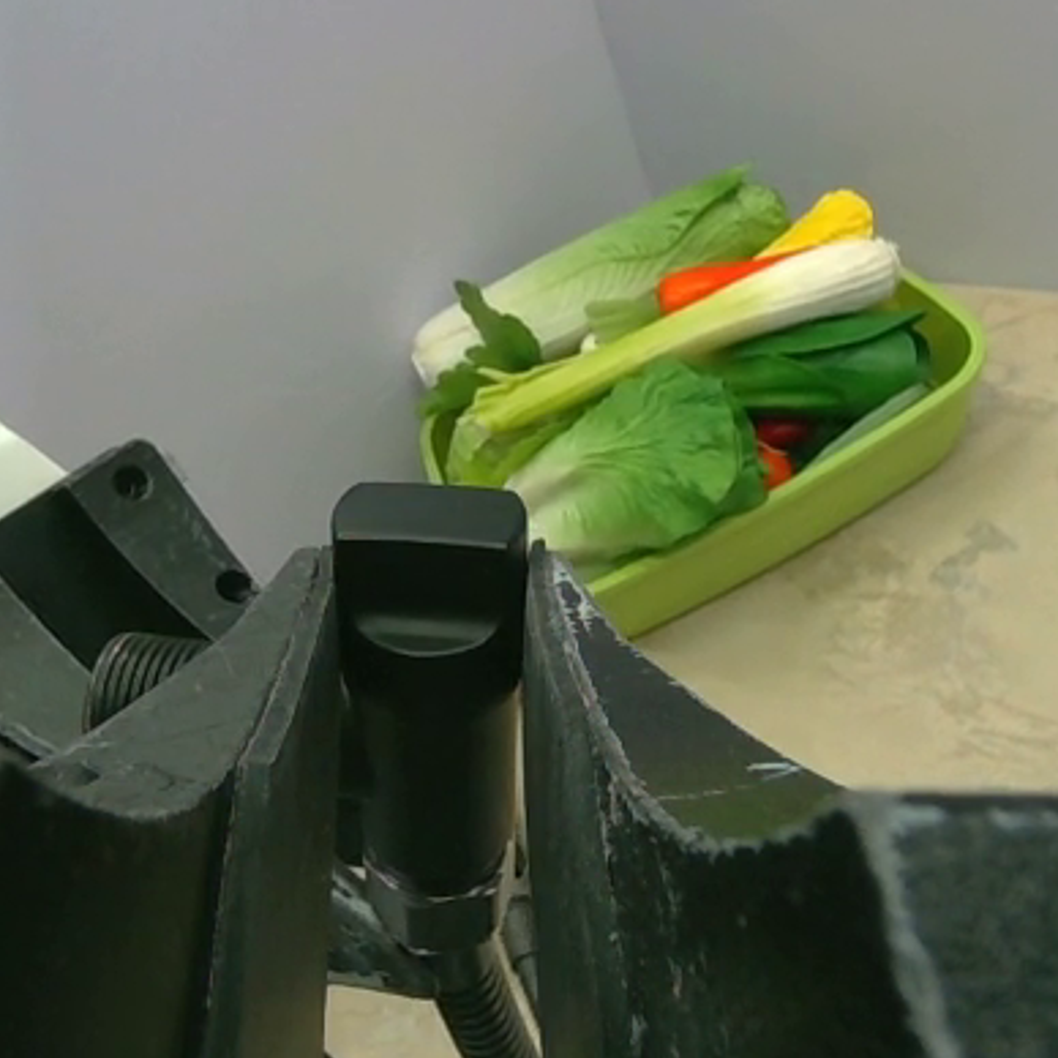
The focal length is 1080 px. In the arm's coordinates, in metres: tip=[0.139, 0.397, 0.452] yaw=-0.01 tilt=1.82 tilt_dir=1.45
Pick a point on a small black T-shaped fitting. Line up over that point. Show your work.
Small black T-shaped fitting: pixel (429, 554)
Where the gripper would land: (431, 576)
Error right in the picture ≈ 0.006 m
Error up in the picture ≈ -0.012 m (as if seen from straight overhead; perspective puts the point's pixel above the landing spot)
Picture right, in the arm's axes = (cos(yaw), sin(yaw)) = (cos(-0.01), sin(-0.01)) = (1.000, -0.010)
Picture up, in the arm's axes = (-sin(yaw), cos(yaw)) = (0.010, 1.000)
Move = error right × picture right + error up × picture up = 0.006 × (1.000, -0.010) + (-0.012) × (0.010, 1.000) = (0.006, -0.012) m
Target = tip + move = (0.139, 0.397) + (0.006, -0.012) = (0.145, 0.385) m
Distance to move = √(0.006² + (-0.012)²) = 0.013 m
Lined up before the move (within 0.02 m)? 0.013 < 0.02, so yes
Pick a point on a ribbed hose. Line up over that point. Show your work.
Ribbed hose: pixel (484, 1018)
Where the gripper would land: (431, 576)
Error right in the picture ≈ -0.026 m (as if seen from straight overhead; perspective puts the point's pixel right of the landing spot)
Error up in the picture ≈ -0.019 m
Picture right, in the arm's axes = (cos(yaw), sin(yaw)) = (cos(-0.01), sin(-0.01)) = (1.000, -0.010)
Picture up, in the arm's axes = (-sin(yaw), cos(yaw)) = (0.010, 1.000)
Move = error right × picture right + error up × picture up = -0.026 × (1.000, -0.010) + (-0.019) × (0.010, 1.000) = (-0.026, -0.019) m
Target = tip + move = (0.139, 0.397) + (-0.026, -0.019) = (0.113, 0.378) m
Distance to move = √((-0.026)² + (-0.019)²) = 0.032 m
Lined up before the move (within 0.02 m)? 0.032 ≥ 0.02, so no
